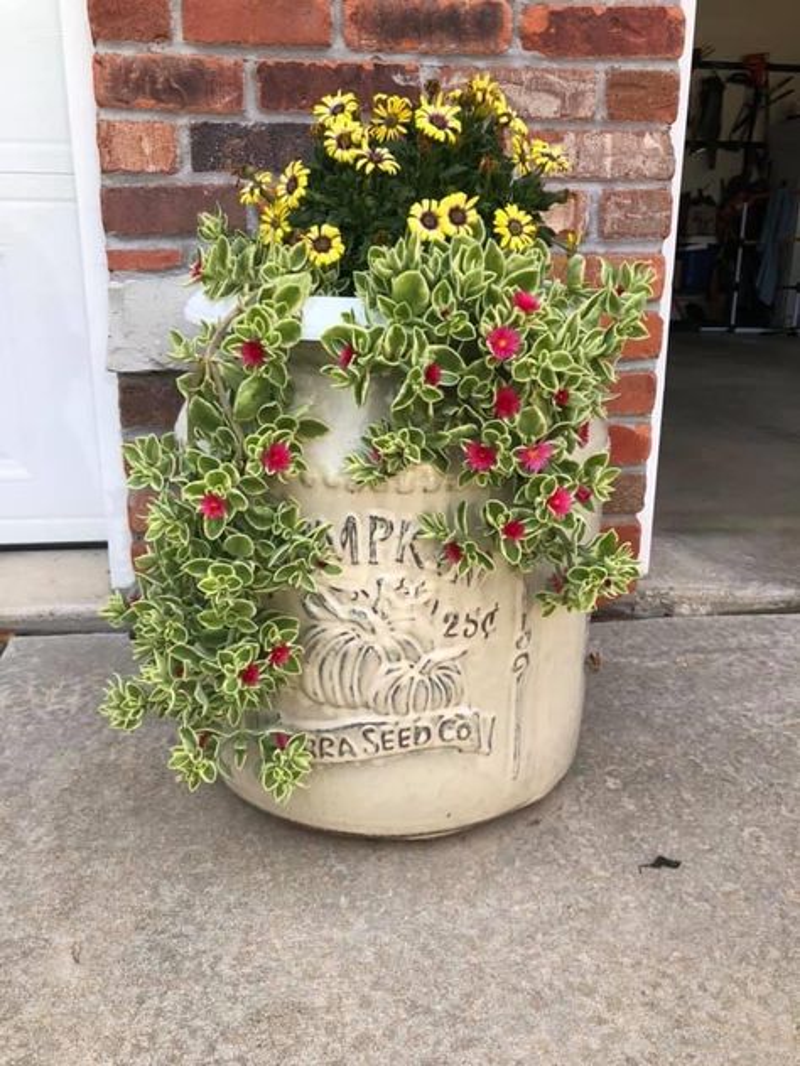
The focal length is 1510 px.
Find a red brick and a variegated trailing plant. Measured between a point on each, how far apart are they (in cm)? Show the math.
Red brick: pixel (328, 80), depth ≈ 180.3 cm
Variegated trailing plant: pixel (446, 412), depth ≈ 145.6 cm
Offset in the image plane ≈ 44.3 cm
Depth offset = 180.3 − 145.6 = 34.7 cm
Distance = √(offset in the image plane² + depth offset²) = √(44.3² + 34.7²) = 56.3 cm
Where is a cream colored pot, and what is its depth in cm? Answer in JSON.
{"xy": [414, 653], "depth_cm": 154.1}
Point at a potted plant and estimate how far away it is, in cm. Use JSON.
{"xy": [385, 481], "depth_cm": 147.5}
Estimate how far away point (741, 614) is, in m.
2.208
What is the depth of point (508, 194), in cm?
155.3
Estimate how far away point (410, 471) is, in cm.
148.0
